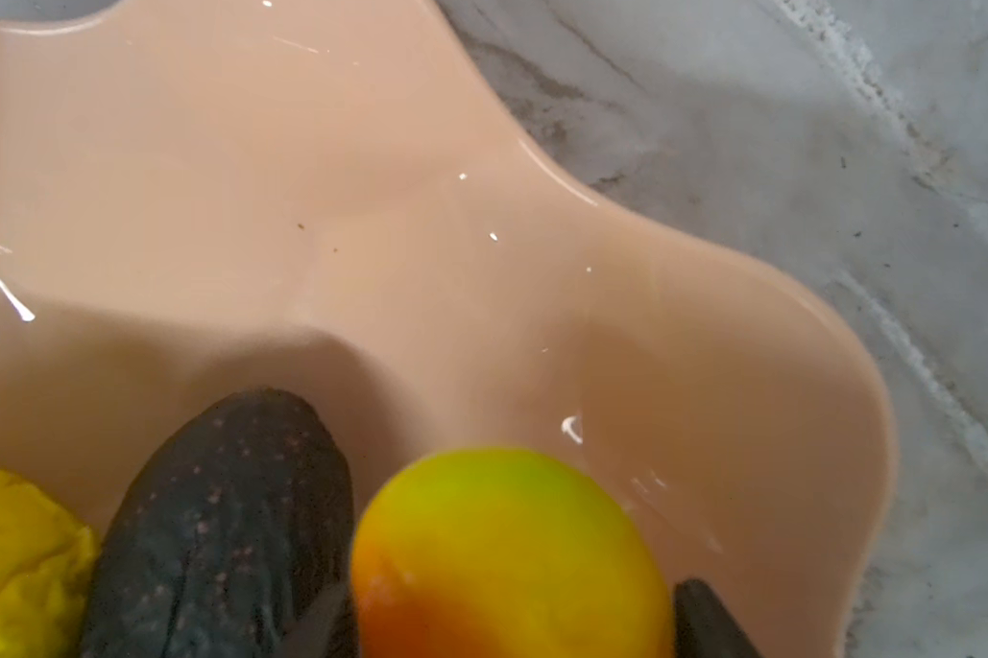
If this image were projected onto a thin translucent screen, which side of the dark fruit located at (225, 554) would the orange fruit located at (496, 526) seem to be on, right or left, to someone standing beside the projector?

right

If the dark fruit located at (225, 554) tows the orange fruit located at (496, 526) behind it, which way is the pair heading in the image, left or right?

left

